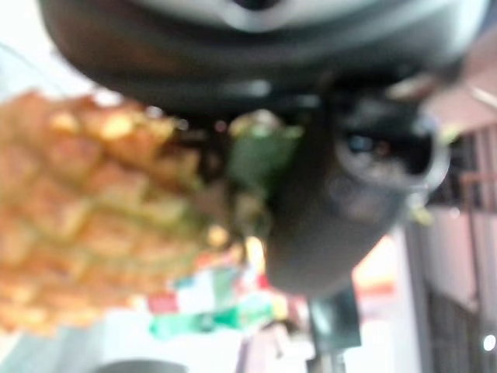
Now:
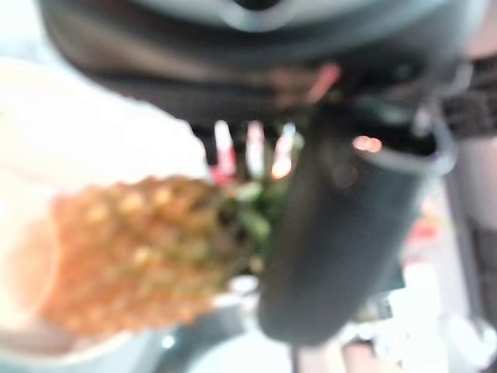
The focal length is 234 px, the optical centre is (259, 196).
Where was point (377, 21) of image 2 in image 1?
on the gripper
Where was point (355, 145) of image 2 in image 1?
moved
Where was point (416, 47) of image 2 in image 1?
on the gripper
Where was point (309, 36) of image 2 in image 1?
on the gripper
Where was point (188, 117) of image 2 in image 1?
on the gripper
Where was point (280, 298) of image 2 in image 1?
moved
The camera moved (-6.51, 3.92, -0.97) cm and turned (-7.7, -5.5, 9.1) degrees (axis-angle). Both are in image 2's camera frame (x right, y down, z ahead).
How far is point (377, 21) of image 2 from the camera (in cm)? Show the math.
Same point in image 1: it moves with the camera, so can't triangulate
Estimated depth ≈ 3.9 cm
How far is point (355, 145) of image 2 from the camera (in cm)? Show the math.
Same point in image 1: it moved, so can't triangulate
Estimated depth ≈ 4.9 cm
